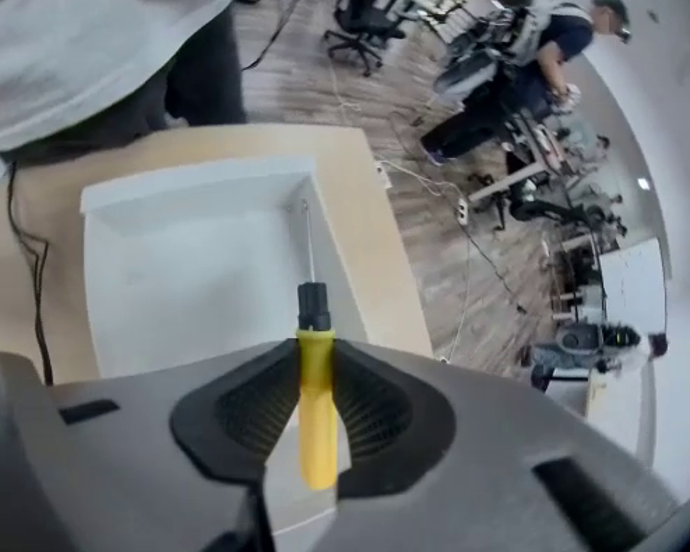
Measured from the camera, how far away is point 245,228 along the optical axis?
0.533ft

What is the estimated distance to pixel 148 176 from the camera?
94mm

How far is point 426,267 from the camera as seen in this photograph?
1.355m

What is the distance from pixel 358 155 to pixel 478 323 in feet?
5.735

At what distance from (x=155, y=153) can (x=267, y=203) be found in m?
0.135

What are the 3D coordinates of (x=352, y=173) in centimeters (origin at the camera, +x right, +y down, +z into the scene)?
(1.2, -12.3, 23.7)

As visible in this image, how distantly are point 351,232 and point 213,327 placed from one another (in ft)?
0.533

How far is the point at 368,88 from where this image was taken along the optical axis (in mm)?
1399

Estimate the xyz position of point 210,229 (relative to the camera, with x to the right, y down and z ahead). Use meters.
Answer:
(-0.111, -0.035, 0.149)

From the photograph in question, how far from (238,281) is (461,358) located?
5.471 feet

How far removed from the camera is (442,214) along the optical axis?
1.525 m

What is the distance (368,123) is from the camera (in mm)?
1319

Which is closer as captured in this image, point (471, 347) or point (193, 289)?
point (193, 289)

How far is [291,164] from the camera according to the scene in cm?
14.1

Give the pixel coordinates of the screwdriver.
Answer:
(310,354)

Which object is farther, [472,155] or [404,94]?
[472,155]

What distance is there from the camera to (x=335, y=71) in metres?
1.263

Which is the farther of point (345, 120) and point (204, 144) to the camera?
point (345, 120)

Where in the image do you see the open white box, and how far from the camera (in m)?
[189,292], 0.140 m
